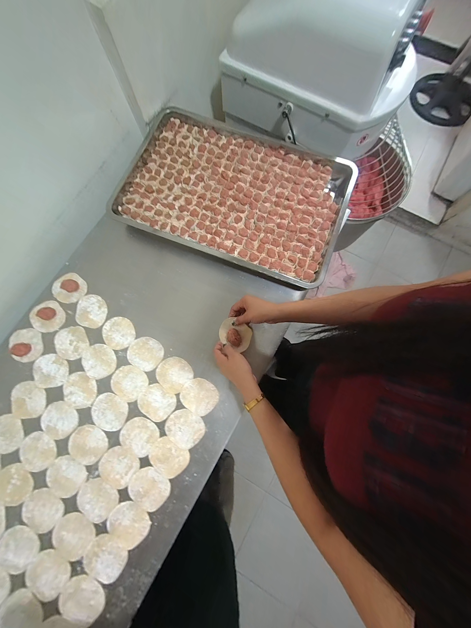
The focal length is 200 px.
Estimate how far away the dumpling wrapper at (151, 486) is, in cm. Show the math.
Edges: (132, 475), (165, 501)
Actual size ≈ 9.2 cm
Size in the image = √((165 - 132)² + (501 - 475)²) = 42 px
Distance from the camera = focal length · actual size / size in the image = 200 · 9.2 / 42 = 43.8 cm
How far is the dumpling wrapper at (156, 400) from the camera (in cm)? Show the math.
Edges: (143, 390), (170, 414)
Actual size ≈ 8.4 cm
Size in the image = √((170 - 143)² + (414 - 390)²) = 36 px
Distance from the camera = focal length · actual size / size in the image = 200 · 8.4 / 36 = 46.7 cm
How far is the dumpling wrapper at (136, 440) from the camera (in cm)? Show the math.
Edges: (149, 420), (129, 449)
Actual size ≈ 8.1 cm
Size in the image = √((149 - 129)² + (449 - 420)²) = 35 px
Distance from the camera = focal length · actual size / size in the image = 200 · 8.1 / 35 = 46.3 cm
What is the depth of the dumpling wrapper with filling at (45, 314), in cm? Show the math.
Edges: (29, 316), (65, 316)
Actual size ≈ 9.3 cm
Size in the image = 65 - 29 = 36 px
Distance from the camera = focal length · actual size / size in the image = 200 · 9.3 / 36 = 51.7 cm
